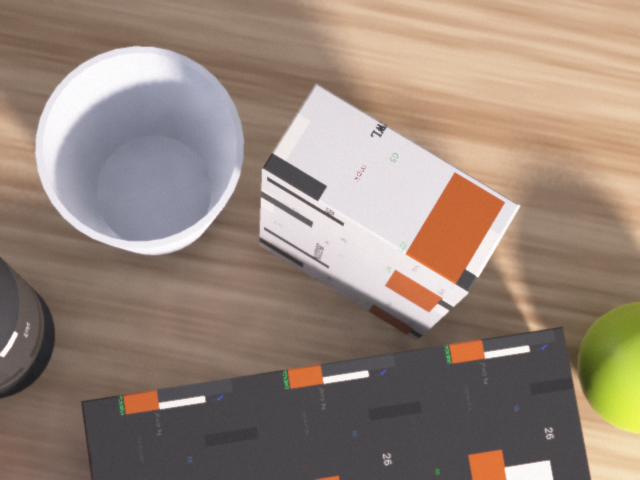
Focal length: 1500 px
(1) What's the depth of the cup at pixel (140, 149) in this frame (centimetres)?
Solution: In camera coordinates, the cup at pixel (140, 149) has a depth of 73.4 cm.
(2) Along the viewing direction, how far away is the box at pixel (377, 214) (centimetres)?
Solution: In camera coordinates, the box at pixel (377, 214) has a depth of 55.7 cm.
(3) Let me check the distance from pixel (179, 405) to the cup at pixel (140, 149). Answer in centimetres.
Solution: The direct distance between pixel (179, 405) and the cup at pixel (140, 149) works out to 14.4 cm.
